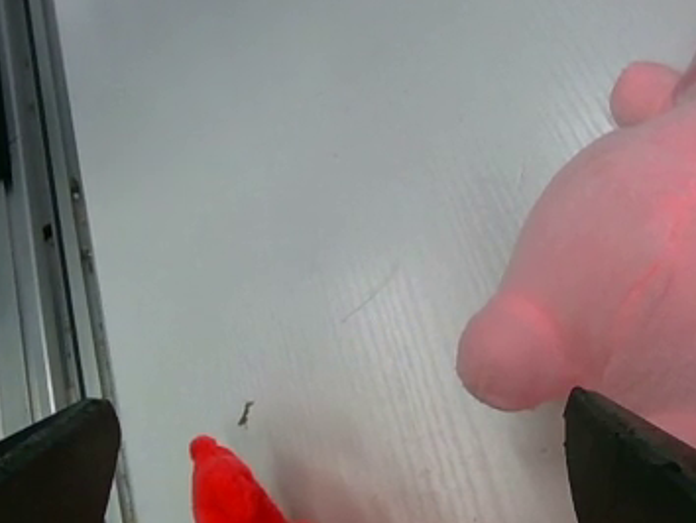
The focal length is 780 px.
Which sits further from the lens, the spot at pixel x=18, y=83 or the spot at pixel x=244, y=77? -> the spot at pixel x=18, y=83
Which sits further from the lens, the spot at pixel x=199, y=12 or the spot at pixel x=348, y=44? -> the spot at pixel x=199, y=12
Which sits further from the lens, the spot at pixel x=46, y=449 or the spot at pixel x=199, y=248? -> the spot at pixel x=199, y=248
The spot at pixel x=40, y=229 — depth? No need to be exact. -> 464 millimeters
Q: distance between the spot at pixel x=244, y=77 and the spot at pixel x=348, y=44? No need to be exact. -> 63 millimeters
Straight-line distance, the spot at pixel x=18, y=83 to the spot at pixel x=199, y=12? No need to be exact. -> 146 millimeters
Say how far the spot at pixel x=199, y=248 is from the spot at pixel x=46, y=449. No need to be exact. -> 285 millimeters
